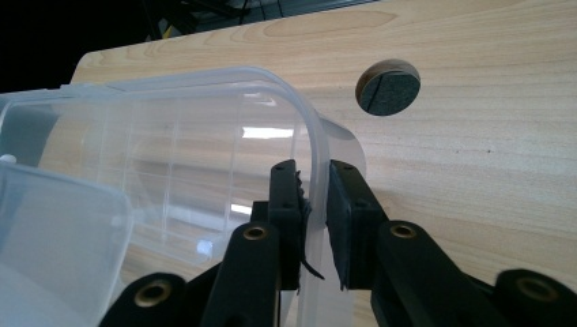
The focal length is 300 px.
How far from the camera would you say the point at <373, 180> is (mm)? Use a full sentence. The z-distance from the camera to the point at <373, 180> is 219 mm.
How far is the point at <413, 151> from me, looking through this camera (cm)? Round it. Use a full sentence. Seen from the camera, the point at <413, 151> lies at a depth of 21 cm.
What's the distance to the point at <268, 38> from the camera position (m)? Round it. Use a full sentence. From the lens, the point at <268, 38> is about 0.32 m away.
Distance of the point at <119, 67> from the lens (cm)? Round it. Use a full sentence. From the lens, the point at <119, 67> is about 45 cm away.
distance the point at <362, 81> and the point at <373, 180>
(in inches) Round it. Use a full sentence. The point at <362, 81> and the point at <373, 180> sit about 3 in from each other.
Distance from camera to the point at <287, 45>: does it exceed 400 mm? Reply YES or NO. NO
